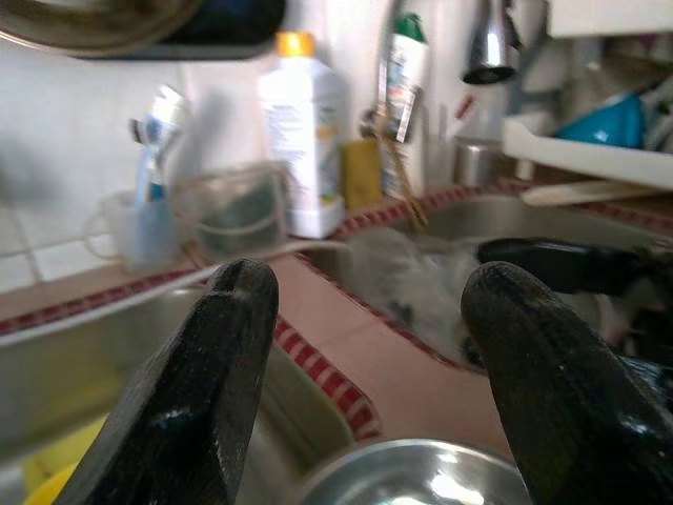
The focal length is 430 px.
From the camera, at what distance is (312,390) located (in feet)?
1.024

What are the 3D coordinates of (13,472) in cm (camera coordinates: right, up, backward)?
(-30.4, -20.6, -39.2)

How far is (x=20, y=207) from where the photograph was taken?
0.415m

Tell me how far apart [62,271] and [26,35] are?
228 millimetres

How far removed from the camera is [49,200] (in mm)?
426

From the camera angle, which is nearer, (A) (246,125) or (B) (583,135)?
(A) (246,125)

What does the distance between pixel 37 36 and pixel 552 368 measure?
454 mm

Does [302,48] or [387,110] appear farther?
[387,110]

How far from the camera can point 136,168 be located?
0.462 metres

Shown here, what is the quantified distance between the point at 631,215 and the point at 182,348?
644 mm

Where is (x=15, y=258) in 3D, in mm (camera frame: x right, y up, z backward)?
(-330, -8, -426)

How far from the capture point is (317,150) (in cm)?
47.2

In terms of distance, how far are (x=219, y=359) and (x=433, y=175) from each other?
0.624 meters

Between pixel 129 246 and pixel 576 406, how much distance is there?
0.446 metres

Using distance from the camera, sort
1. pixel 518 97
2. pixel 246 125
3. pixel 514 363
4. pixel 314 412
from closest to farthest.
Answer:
1. pixel 514 363
2. pixel 314 412
3. pixel 246 125
4. pixel 518 97

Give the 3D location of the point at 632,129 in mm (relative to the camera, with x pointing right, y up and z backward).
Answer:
(411, 170, -598)

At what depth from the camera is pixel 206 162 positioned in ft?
1.654

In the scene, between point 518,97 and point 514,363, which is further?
point 518,97

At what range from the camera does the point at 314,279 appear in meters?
0.428

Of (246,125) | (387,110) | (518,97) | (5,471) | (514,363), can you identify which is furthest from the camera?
(518,97)

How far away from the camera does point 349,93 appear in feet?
1.921

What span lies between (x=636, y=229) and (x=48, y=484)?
686mm

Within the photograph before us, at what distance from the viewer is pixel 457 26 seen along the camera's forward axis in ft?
2.151
